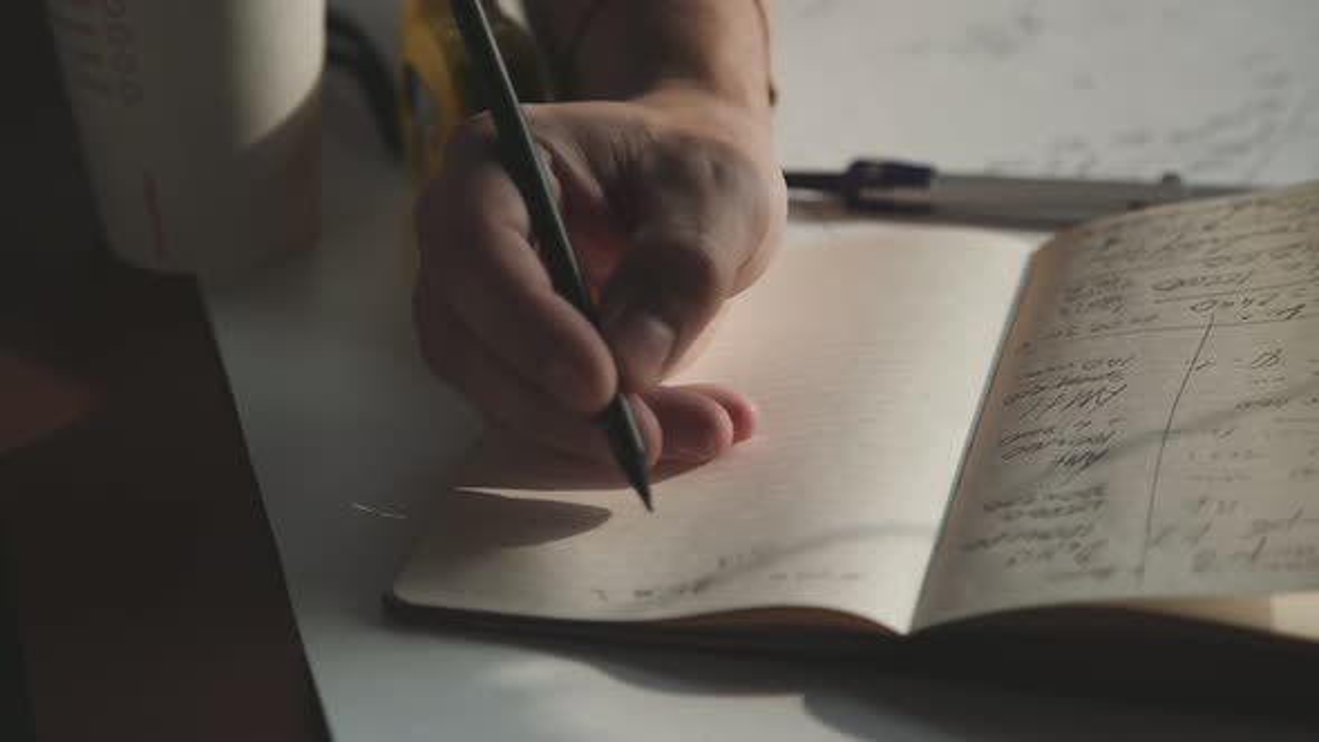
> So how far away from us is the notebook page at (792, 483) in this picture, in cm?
58
